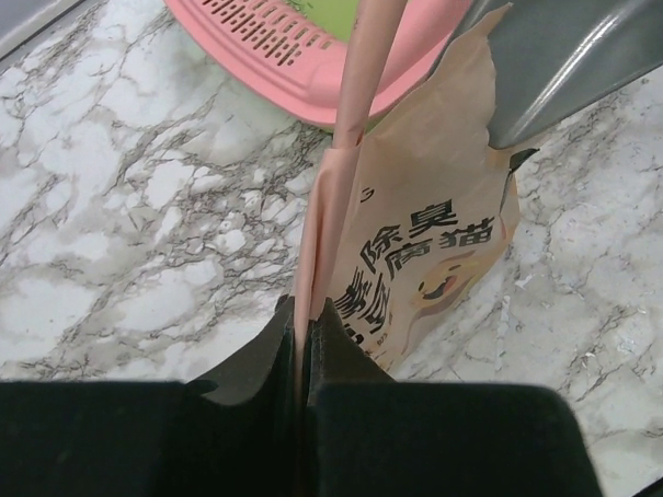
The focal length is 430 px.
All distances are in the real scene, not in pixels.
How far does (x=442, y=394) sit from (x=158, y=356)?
0.42 meters

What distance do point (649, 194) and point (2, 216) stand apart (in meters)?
0.64

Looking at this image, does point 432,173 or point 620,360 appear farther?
point 620,360

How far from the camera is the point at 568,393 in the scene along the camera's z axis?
34.5 centimetres

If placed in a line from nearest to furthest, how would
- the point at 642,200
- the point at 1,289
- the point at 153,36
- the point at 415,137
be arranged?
1. the point at 415,137
2. the point at 642,200
3. the point at 1,289
4. the point at 153,36

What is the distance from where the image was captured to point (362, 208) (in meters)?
0.16

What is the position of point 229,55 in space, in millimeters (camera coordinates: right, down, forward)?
(-84, -160, 354)

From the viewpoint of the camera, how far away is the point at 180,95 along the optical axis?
0.46 metres

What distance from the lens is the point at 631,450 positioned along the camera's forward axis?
330 mm

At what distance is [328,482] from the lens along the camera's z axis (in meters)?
0.03

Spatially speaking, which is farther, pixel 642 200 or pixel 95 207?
pixel 95 207

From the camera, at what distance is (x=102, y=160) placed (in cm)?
45.5

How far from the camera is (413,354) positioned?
1.205 ft

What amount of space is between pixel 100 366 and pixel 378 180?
0.38 meters

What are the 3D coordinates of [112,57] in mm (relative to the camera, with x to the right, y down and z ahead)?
(-247, -215, 479)

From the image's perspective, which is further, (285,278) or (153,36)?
(153,36)

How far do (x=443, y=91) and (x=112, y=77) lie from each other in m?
0.45

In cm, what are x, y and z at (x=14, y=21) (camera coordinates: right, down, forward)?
(-37.9, -27.2, 51.0)

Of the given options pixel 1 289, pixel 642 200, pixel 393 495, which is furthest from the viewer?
pixel 1 289

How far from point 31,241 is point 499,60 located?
0.48 m

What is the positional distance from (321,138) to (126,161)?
209 mm

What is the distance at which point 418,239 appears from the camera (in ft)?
0.64

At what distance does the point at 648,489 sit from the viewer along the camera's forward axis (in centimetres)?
32.4
